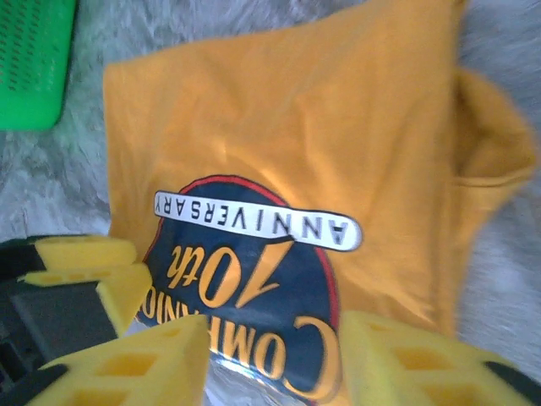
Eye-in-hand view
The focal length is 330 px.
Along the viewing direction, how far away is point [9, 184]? 0.47 m.
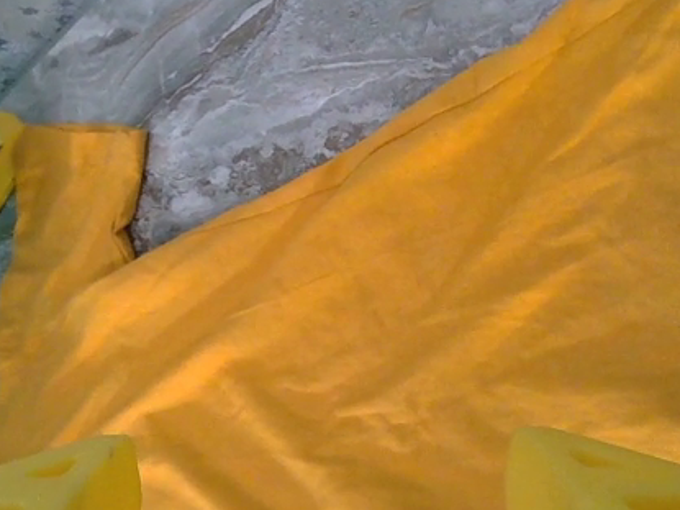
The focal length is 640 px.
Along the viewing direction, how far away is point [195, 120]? 0.38 m.
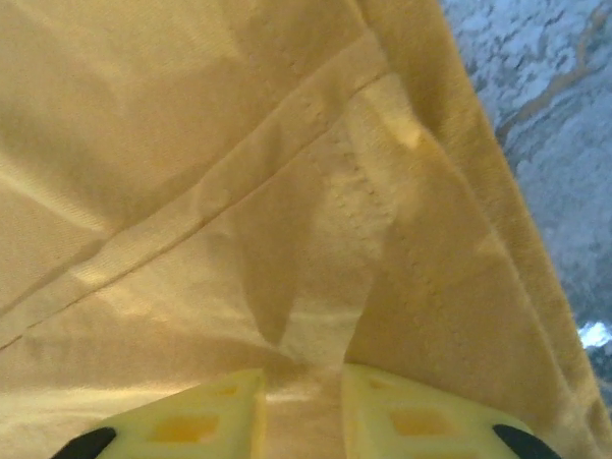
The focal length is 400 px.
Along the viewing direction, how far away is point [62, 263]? 0.11 m.
